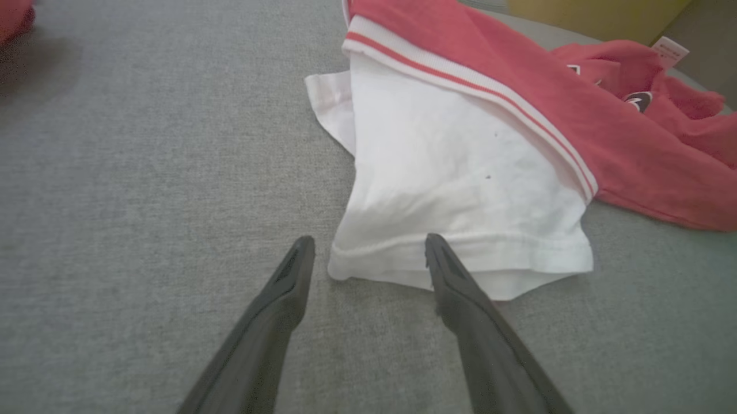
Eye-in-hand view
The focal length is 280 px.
1. Of the label near 670,50 and point 400,41, which lies nearer to the camera?
Point 400,41
2. Let me know the depth of point 379,27. (in m) Roughly is fine.
0.13 m
3. Find the real distance, not the image one, between point 379,27 and the label near 670,50. (in m) Roughly is fine.
0.28 m
4. Can you estimate how far point 631,134 is from point 534,156 (m)? Roughly is fine.
0.08 m
5. Looking at this photo, what's the depth of point 79,14 (m)? Roughly is fine.
0.17 m
6. Which of point 452,123 and point 667,154 is the camera farther from?
Point 667,154
7. Depth reading at point 631,134 (m)? Roughly is fine.
0.16 m
